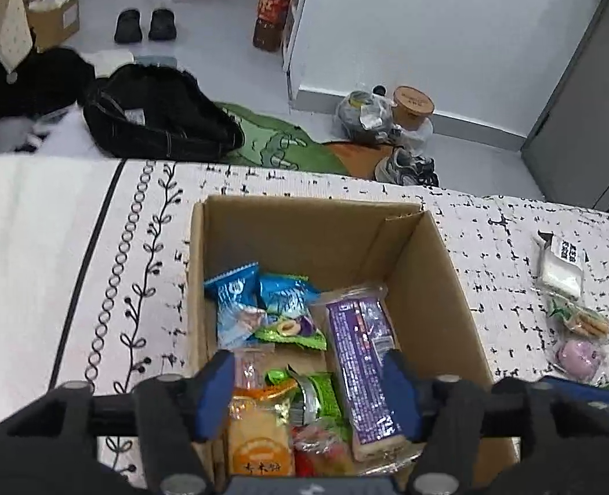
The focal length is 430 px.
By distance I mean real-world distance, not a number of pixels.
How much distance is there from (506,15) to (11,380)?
4.964ft

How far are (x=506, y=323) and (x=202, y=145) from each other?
79.9cm

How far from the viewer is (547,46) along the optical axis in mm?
1212

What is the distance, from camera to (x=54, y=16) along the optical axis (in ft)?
4.22

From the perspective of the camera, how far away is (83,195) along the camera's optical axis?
14.26 inches

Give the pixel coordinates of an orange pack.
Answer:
(257, 441)

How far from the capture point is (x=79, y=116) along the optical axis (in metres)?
0.90

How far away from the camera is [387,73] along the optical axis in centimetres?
133.9

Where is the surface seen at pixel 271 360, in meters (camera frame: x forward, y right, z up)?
(0.285, -0.022, -0.076)

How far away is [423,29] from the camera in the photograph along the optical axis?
121.4 cm

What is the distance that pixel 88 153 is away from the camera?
2.825 feet

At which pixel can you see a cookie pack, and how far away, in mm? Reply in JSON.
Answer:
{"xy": [585, 322], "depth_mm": 343}

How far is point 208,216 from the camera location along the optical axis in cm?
26.4

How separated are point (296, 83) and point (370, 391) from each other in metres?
1.28

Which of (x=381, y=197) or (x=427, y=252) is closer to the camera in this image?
(x=427, y=252)

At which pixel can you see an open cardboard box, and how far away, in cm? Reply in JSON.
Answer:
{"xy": [310, 217], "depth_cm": 28.3}

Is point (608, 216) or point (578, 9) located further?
point (578, 9)

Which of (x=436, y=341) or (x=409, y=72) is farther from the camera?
(x=409, y=72)

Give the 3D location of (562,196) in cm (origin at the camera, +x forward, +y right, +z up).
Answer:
(131.8, 90.9, 18.4)

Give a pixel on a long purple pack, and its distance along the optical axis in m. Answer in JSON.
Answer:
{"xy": [365, 368], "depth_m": 0.268}

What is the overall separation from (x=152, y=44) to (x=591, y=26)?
5.480 feet

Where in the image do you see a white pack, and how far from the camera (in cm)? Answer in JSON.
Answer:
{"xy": [562, 264], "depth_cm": 39.6}
